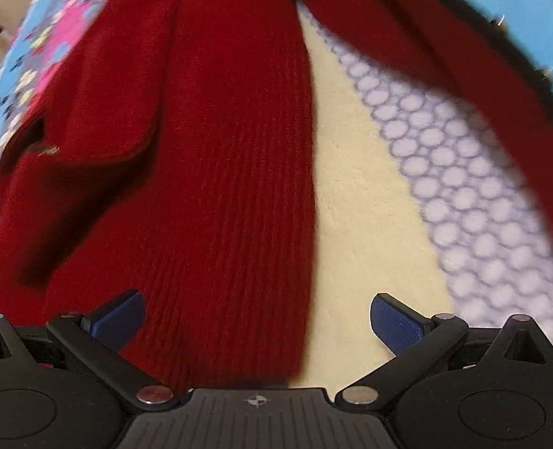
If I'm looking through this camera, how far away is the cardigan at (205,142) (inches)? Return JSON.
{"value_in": 8.7}
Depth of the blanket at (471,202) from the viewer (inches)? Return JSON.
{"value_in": 6.7}
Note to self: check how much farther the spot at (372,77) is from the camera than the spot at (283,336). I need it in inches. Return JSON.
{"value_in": 1.8}
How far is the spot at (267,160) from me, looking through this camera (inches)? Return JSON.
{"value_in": 8.2}
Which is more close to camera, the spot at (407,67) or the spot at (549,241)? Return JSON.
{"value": "spot at (549,241)"}
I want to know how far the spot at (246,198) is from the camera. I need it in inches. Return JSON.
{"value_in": 7.9}
